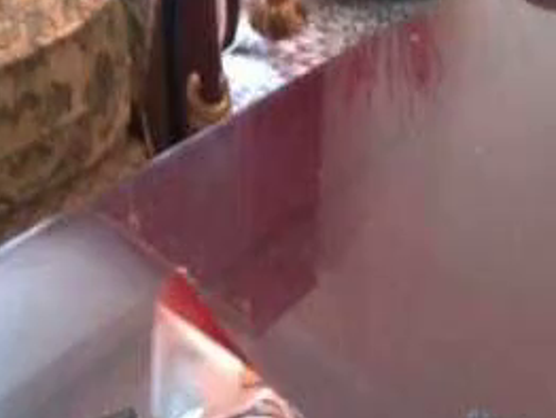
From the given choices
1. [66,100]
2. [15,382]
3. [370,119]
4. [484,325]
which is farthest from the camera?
[66,100]

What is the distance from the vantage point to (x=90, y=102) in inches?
31.96

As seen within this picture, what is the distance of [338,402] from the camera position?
0.930ft

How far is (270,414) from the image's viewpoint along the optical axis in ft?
0.606

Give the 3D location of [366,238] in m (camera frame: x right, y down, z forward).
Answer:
(0.046, 0.012, 0.366)

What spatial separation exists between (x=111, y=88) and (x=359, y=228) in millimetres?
543

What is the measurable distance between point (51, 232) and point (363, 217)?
0.167m

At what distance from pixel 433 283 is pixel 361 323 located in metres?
0.047

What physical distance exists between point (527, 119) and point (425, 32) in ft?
0.433

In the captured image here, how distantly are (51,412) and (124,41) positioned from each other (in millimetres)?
627

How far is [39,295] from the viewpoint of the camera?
12.65 inches

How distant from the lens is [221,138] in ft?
1.434

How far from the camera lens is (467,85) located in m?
0.509

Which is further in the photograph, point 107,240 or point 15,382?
point 107,240

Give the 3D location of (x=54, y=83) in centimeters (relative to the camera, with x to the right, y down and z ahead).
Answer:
(-25.0, -10.5, 76.4)

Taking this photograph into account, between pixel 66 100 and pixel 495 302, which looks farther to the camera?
pixel 66 100

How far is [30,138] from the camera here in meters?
0.760

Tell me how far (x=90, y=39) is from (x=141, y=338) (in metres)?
0.546

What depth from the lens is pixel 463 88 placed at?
505 millimetres

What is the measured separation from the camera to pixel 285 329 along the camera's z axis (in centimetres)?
31.2

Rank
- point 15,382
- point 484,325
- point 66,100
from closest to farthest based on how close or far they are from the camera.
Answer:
1. point 15,382
2. point 484,325
3. point 66,100

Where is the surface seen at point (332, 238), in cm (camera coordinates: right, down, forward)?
(2.8, 1.2, 36.5)

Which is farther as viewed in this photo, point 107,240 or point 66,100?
point 66,100
